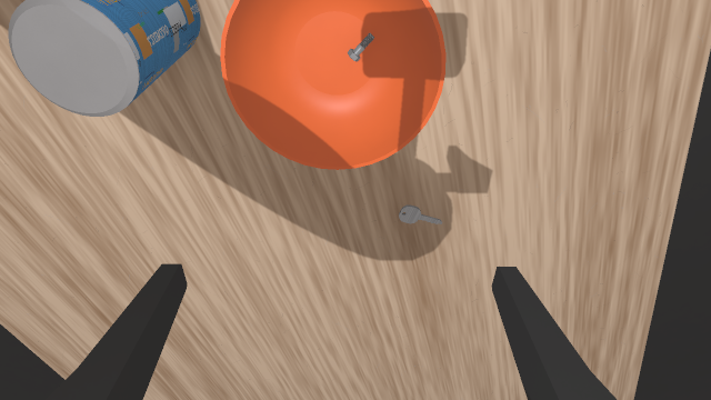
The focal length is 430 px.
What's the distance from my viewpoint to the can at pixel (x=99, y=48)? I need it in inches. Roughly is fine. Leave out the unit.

9

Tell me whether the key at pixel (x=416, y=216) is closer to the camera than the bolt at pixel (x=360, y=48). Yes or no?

No

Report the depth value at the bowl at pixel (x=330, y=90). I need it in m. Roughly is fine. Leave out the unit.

0.36

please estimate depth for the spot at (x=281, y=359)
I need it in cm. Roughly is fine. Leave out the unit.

59

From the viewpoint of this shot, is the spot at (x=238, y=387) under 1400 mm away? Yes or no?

Yes

